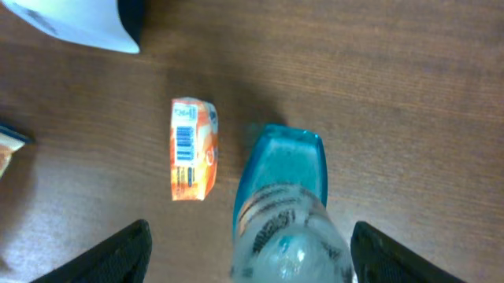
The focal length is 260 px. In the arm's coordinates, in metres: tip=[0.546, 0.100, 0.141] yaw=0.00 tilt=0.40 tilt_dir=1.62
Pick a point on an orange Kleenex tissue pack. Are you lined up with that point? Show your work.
Orange Kleenex tissue pack: pixel (194, 123)
Where the gripper would land: (253, 173)
Offset right in the image ≈ -0.042 m
Offset up in the image ≈ 0.045 m
Image right, in the arm's axes = (cos(yaw), sin(yaw)) = (cos(0.00), sin(0.00)) = (1.000, 0.000)
Image up, in the arm's axes = (-sin(yaw), cos(yaw)) = (0.000, 1.000)
Move = offset right · image right + offset up · image up = -0.042 · (1.000, 0.000) + 0.045 · (0.000, 1.000) = (-0.042, 0.045) m
New position = tip + move = (0.546, 0.100) + (-0.042, 0.045) = (0.504, 0.145) m
Length of the move = √((-0.042)² + 0.045²) = 0.062 m
Lined up (within 0.02 m)? 0.062 ≥ 0.02, so no
